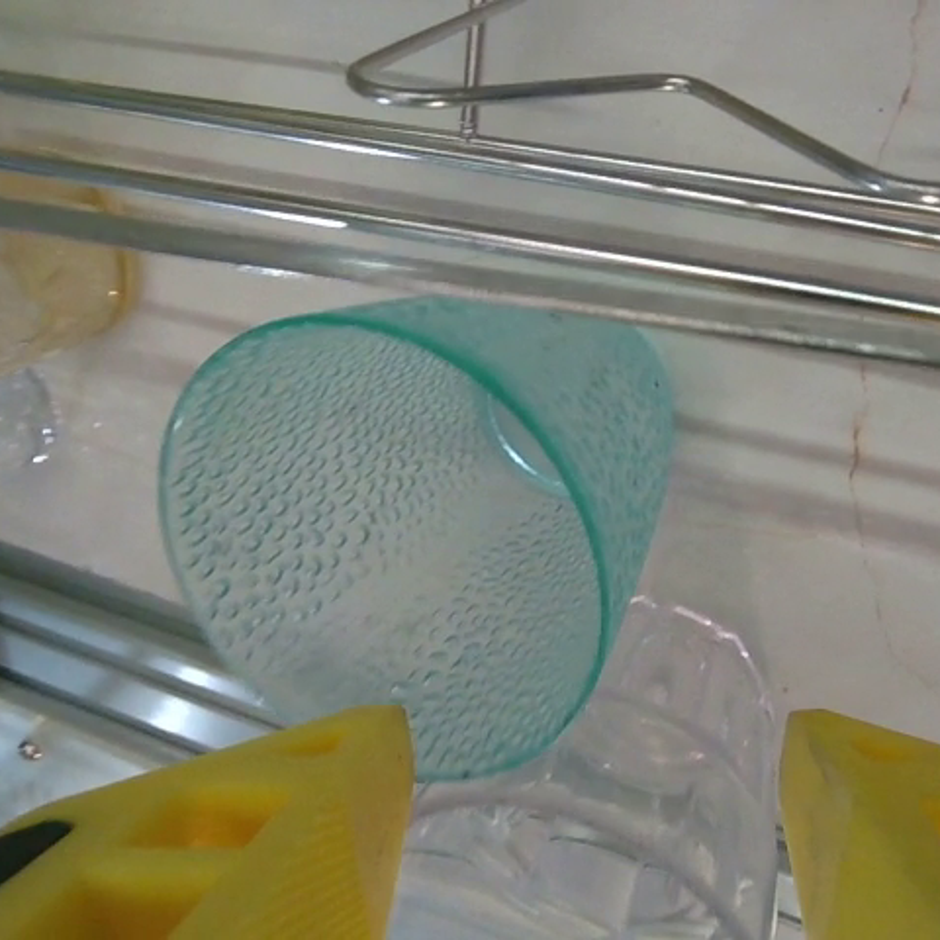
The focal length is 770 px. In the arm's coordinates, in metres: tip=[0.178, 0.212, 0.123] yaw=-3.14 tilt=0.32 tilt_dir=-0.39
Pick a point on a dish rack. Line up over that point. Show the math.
Dish rack: at (670, 284)
Where the gripper would land: (726, 460)
Gap right in the picture: about -0.016 m
Gap up in the picture: about 0.043 m
Picture right, in the arm's axes = (cos(yaw), sin(yaw)) = (cos(-3.14), sin(-3.14)) = (-1.000, -0.002)
Picture up, in the arm's axes = (-sin(yaw), cos(yaw)) = (0.002, -1.000)
Move = gap right * picture right + gap up * picture up = -0.016 * (-1.000, -0.002) + 0.043 * (0.002, -1.000) = (0.016, -0.043) m
New position = tip + move = (0.178, 0.212) + (0.016, -0.043) = (0.194, 0.169) m
Length of the move = sqrt(0.016^2 + (-0.043)^2) = 0.046 m
Lined up to begin with (within 0.02 m)? 0.046 >= 0.02, so no
